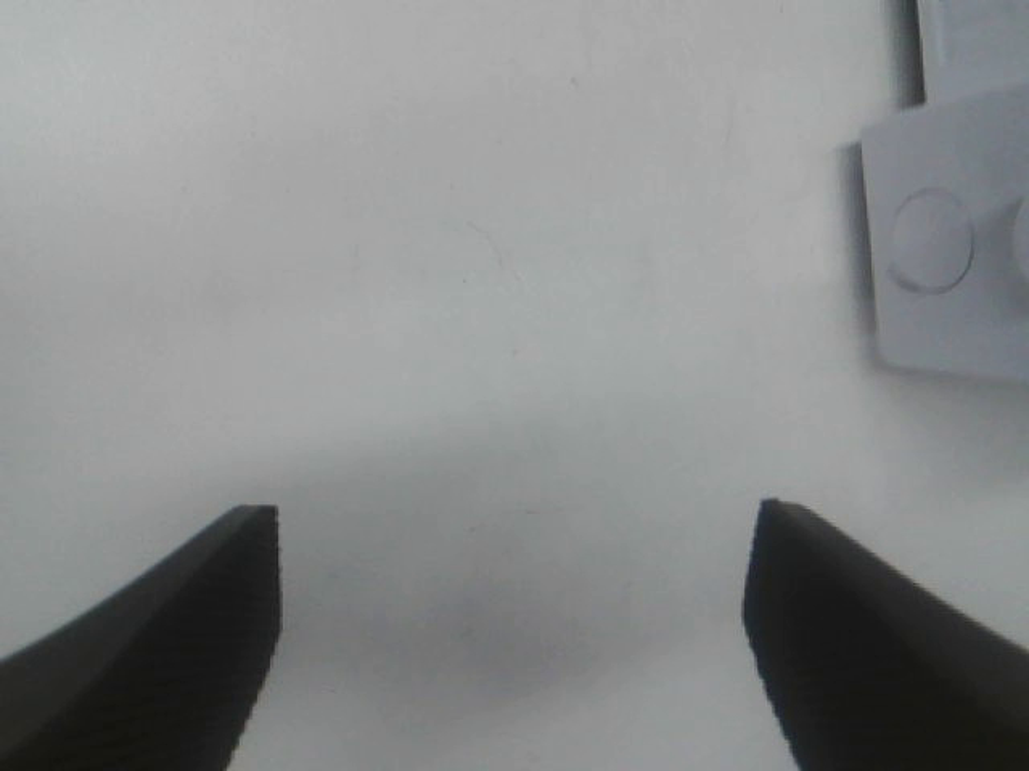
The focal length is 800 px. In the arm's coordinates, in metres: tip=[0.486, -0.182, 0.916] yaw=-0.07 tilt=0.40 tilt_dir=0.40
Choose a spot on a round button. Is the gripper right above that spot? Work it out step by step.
Round button: at (930, 257)
Where the gripper would land: (331, 361)
Gap right in the image ~ 0.208 m
Gap up in the image ~ 0.035 m
Image right, in the arm's axes = (cos(yaw), sin(yaw)) = (cos(-0.07), sin(-0.07)) = (0.998, -0.070)
Image up, in the arm's axes = (-sin(yaw), cos(yaw)) = (0.070, 0.998)
Move = gap right * image right + gap up * image up = 0.208 * (0.998, -0.070) + 0.035 * (0.070, 0.998) = (0.210, 0.020) m
Target = tip + move = (0.486, -0.182) + (0.210, 0.020) = (0.696, -0.162) m
Distance to move = sqrt(0.210**2 + 0.020**2) = 0.211 m
Lined up (within 0.02 m)? 0.211 >= 0.02, so no
